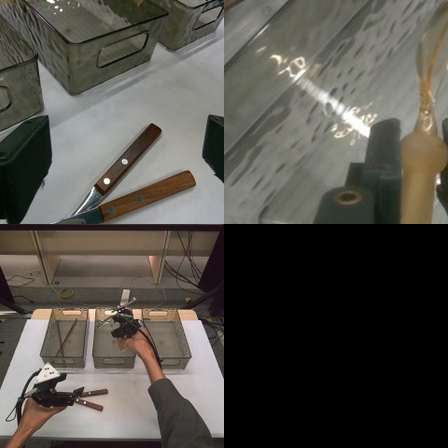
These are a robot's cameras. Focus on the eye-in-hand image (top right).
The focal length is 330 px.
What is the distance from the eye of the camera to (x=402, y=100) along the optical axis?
0.233m

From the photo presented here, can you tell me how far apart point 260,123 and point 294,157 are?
0.056 m

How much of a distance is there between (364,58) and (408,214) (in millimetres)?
151

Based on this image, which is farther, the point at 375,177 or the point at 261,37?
the point at 261,37

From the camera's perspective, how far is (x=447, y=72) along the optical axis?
23.4 cm

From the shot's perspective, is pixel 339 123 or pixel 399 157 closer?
pixel 399 157

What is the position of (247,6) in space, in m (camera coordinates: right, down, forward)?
(-0.073, -0.089, 0.293)

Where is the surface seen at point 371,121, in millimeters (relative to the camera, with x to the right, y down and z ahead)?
(26, 7, 231)

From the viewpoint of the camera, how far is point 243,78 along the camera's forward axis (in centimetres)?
19.2

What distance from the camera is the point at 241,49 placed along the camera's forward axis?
18.4cm

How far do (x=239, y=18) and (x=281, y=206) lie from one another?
0.528 feet

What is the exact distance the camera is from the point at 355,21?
183 millimetres

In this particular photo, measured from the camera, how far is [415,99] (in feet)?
0.757

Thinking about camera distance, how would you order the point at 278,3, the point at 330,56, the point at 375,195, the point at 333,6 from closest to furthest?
the point at 375,195, the point at 330,56, the point at 333,6, the point at 278,3

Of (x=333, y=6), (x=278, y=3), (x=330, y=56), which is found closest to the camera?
(x=330, y=56)

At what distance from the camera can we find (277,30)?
191mm

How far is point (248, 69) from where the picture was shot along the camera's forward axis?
0.628 feet

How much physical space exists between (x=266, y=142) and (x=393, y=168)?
0.391 ft

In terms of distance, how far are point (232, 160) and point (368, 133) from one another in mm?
95

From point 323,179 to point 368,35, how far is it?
0.100 m

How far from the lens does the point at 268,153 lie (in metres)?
0.188

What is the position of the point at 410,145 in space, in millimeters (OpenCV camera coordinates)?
(20, 9, 85)

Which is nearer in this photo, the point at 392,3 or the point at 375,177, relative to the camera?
the point at 375,177
